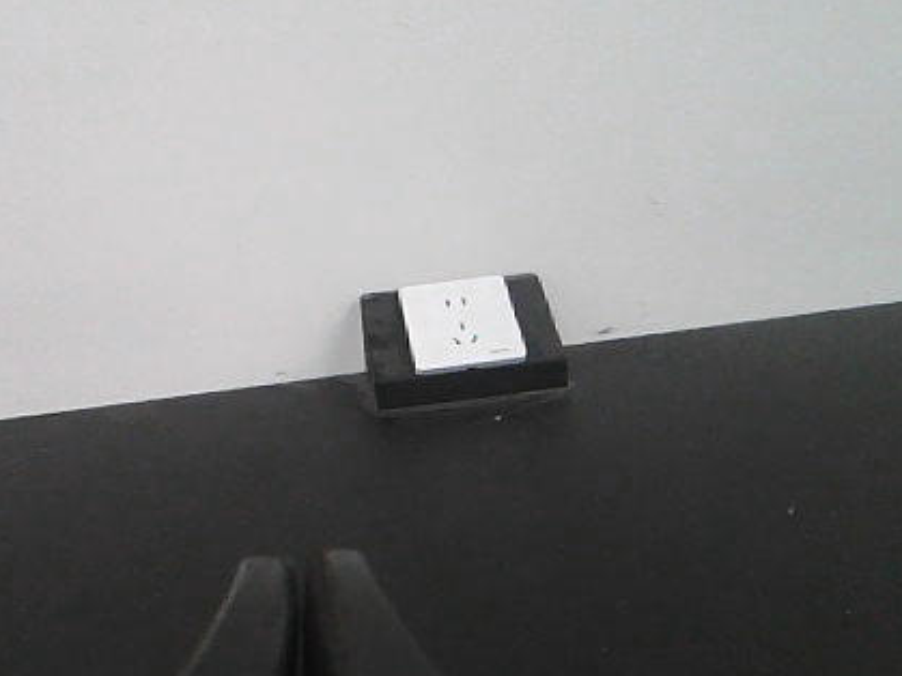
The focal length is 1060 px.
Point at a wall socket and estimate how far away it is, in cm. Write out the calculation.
Location: (459, 321)
Edge pixels: (407, 331), (516, 317)
Size in the image = √((516 − 407)² + (331 − 317)²) = 110 px
Physical size ≈ 8.5 cm
Distance = focal length × physical size / size in the image = 1060 × 8.5 / 110 = 81.9 cm
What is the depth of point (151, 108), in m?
0.80
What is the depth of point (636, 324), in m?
0.89
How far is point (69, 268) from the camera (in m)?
0.84
